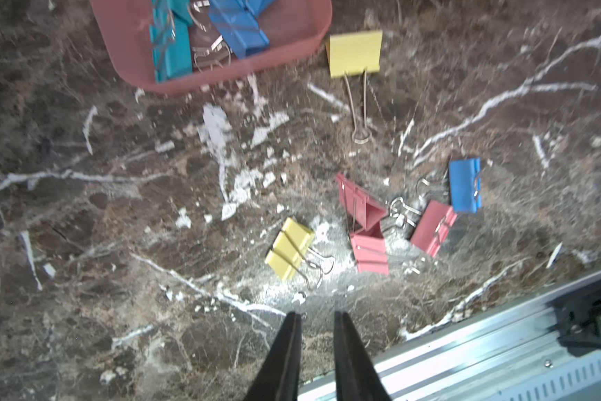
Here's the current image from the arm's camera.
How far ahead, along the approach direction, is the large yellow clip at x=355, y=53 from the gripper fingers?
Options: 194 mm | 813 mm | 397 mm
194 mm
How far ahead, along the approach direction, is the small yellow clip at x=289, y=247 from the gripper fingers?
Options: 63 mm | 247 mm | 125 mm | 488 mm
125 mm
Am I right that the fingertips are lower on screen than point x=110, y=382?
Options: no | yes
no
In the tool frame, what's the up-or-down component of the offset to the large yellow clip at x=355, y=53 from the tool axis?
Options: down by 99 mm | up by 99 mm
up by 99 mm
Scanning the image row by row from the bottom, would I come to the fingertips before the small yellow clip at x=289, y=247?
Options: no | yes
yes
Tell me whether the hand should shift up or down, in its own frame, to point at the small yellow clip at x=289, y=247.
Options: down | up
down
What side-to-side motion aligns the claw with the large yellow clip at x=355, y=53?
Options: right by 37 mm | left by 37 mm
right by 37 mm
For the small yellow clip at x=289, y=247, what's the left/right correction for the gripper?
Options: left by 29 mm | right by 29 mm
left by 29 mm
